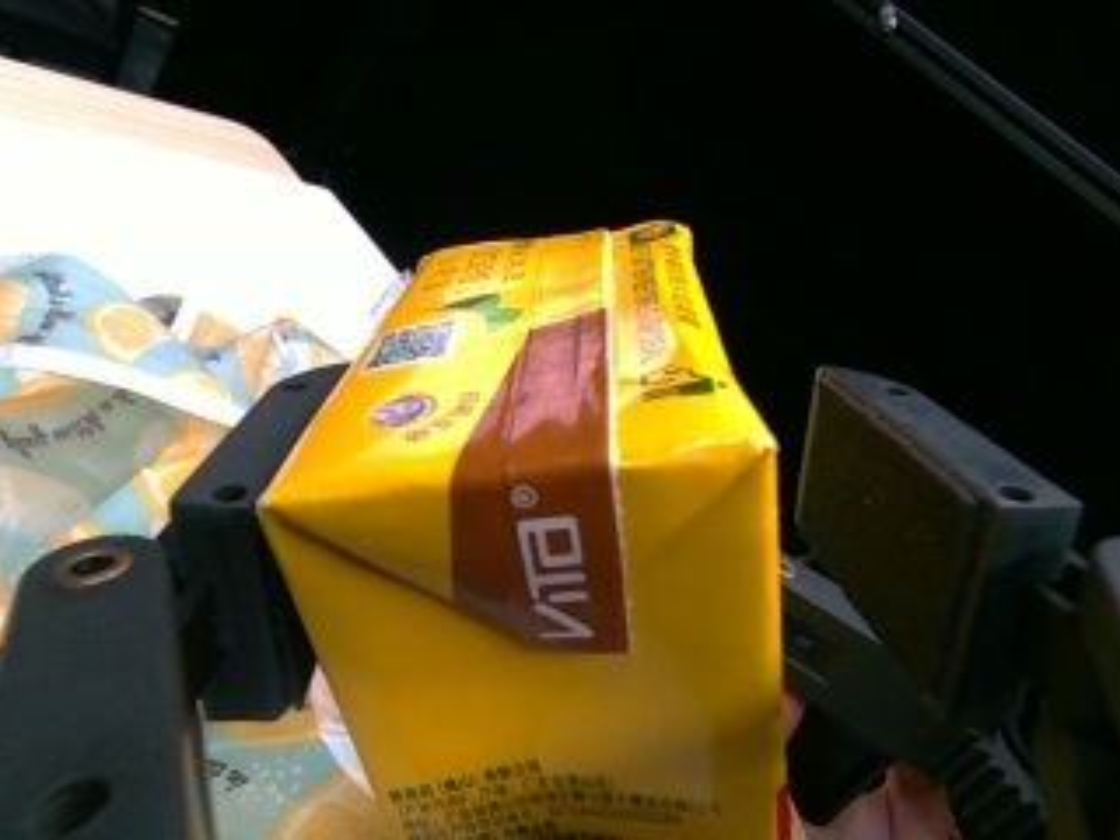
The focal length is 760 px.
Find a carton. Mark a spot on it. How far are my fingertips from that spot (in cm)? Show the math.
Where the fingertips would meet: pixel (607, 433), depth ≈ 11.2 cm
Carton: pixel (519, 498), depth ≈ 6.7 cm
Ahead = object depth − fingertip depth = 6.7 − 11.2 = -4.5 cm
Right of the fingertips ≈ -1.2 cm
Down from the fingertips ≈ 0.5 cm
Distance = √(ahead² + right² + down²) = √((-4.5)² + (-1.2)² + 0.5²) = 4.7 cm
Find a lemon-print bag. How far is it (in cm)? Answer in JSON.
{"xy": [22, 404], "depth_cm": 17.0}
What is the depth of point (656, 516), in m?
0.07
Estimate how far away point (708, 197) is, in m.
1.03
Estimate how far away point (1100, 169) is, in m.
0.81
